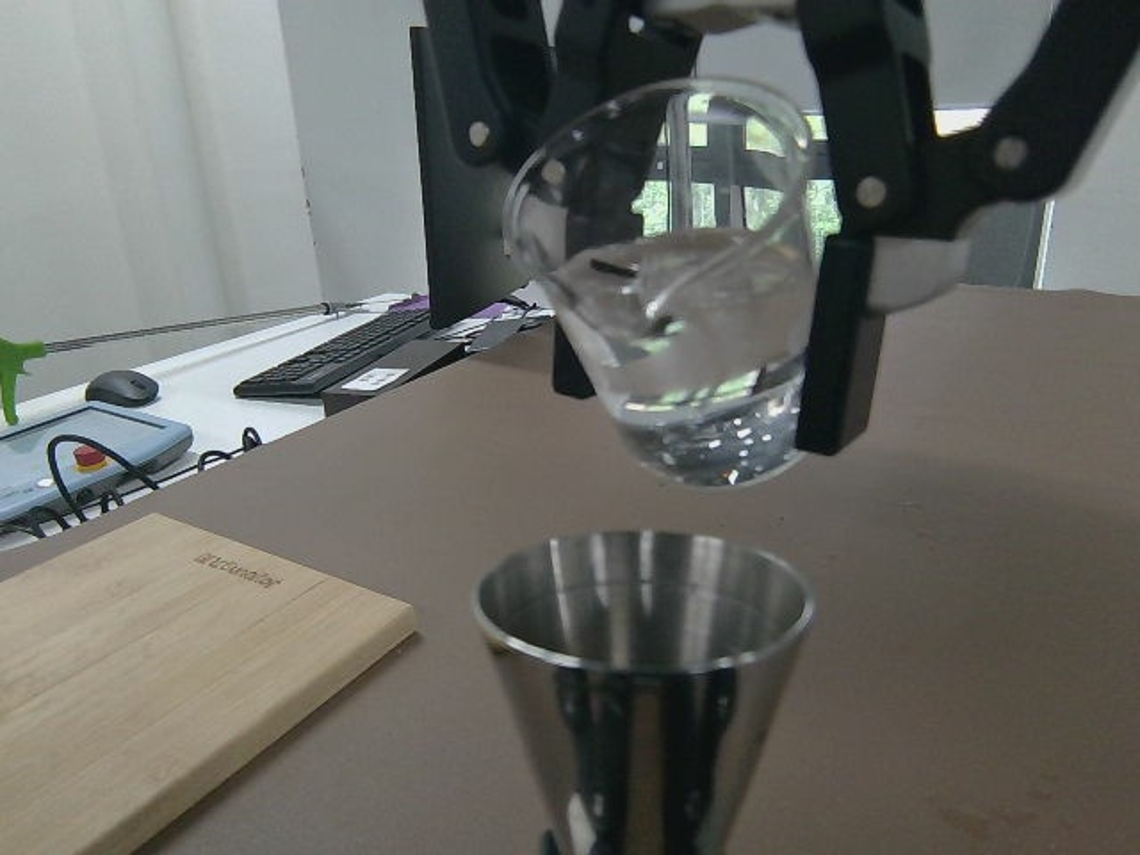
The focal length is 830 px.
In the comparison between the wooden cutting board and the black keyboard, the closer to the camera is the wooden cutting board.
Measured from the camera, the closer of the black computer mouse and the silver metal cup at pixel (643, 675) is the silver metal cup.
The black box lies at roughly 109.4 centimetres from the camera.
